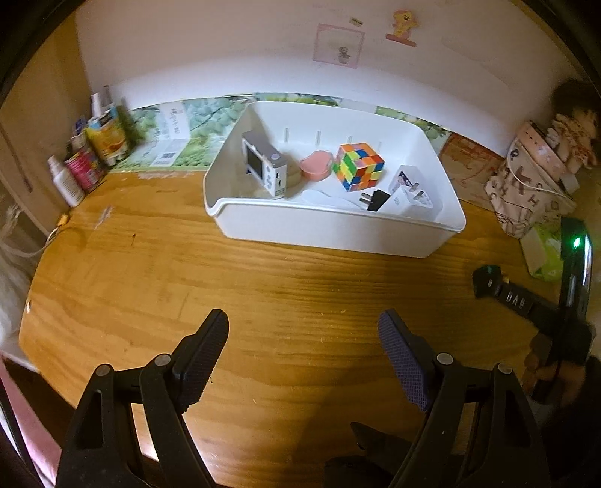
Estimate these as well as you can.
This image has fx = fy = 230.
Measured from the camera, the spot at pixel (x=194, y=408) is 0.19 m away.
The spot at pixel (x=200, y=290) appears at a camera distance of 0.26 m.
Relative to the camera, the spot at pixel (x=263, y=151) sits at a depth of 0.26 m.
The spot at pixel (x=352, y=185) lies at roughly 0.33 m from the camera.
